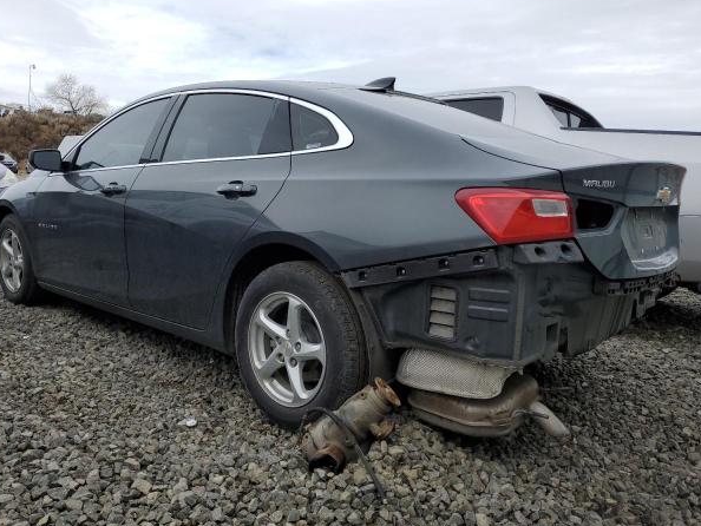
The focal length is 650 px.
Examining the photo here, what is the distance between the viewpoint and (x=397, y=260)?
2.38 m

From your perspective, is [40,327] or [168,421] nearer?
[168,421]

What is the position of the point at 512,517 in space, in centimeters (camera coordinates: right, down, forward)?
(55, 86, 221)

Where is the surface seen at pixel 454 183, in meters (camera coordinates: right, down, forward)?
(0.37, -0.28, 2.32)

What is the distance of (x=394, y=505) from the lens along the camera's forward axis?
7.26ft

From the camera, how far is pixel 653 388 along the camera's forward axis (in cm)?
360

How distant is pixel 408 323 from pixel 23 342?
101 inches

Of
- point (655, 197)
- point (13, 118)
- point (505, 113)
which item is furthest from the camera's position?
point (13, 118)

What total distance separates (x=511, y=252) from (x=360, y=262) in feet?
1.85

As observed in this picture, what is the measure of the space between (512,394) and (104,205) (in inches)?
98.8

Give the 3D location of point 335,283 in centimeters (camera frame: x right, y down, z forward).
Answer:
(-6, 8, 260)

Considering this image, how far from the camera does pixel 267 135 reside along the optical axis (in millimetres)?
3042

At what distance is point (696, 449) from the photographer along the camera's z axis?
2.89 metres

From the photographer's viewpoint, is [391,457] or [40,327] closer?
[391,457]

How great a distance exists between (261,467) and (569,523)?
3.67 feet

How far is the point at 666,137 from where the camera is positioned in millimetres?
4401

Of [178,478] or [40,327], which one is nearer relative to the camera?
[178,478]

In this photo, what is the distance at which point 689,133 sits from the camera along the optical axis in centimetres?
434

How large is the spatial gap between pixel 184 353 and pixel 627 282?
7.99 feet

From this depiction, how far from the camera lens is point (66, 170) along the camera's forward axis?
4.26m

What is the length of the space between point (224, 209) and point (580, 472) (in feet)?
6.11

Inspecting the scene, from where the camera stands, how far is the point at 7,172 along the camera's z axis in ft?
33.7

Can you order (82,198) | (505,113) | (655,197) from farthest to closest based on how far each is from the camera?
1. (505,113)
2. (82,198)
3. (655,197)
